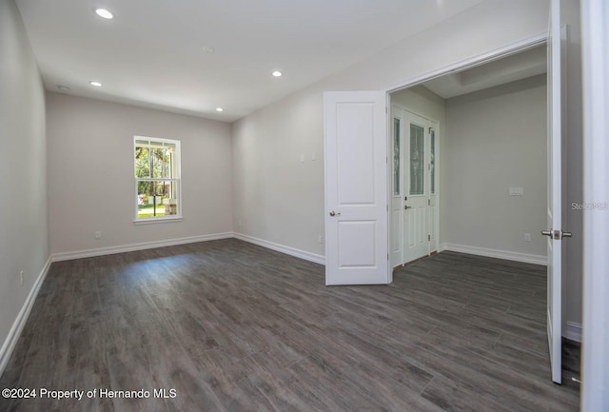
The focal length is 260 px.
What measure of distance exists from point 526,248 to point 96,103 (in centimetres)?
778

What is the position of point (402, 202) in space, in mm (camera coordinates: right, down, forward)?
(1482, -58, 3965)

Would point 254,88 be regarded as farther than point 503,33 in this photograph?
Yes

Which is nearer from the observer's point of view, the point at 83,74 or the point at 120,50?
the point at 120,50

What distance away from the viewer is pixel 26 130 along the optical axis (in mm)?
2730

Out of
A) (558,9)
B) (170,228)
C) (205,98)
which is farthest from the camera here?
(170,228)

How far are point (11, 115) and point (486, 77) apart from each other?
5698 millimetres

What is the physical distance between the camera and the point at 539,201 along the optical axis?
3.97 meters

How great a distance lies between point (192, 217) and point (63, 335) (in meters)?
3.98

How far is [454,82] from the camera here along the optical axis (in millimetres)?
4168

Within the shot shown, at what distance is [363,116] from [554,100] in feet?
6.11

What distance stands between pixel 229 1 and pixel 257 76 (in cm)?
155

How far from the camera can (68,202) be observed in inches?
180

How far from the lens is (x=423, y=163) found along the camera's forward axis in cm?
453

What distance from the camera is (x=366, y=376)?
64.8 inches

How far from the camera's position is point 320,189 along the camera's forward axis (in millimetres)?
4145

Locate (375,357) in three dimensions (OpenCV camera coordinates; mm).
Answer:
(498, 1063, 1834)

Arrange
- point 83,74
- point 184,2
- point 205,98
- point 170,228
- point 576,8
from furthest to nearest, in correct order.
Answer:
point 170,228
point 205,98
point 83,74
point 184,2
point 576,8

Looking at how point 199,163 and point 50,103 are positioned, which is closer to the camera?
point 50,103

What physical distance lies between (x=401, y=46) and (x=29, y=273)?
4.79 meters

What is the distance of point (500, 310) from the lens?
2.52 m

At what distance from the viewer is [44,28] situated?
8.82ft

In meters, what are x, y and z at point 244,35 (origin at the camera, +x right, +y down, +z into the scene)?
(-0.67, -1.88, 2.88)
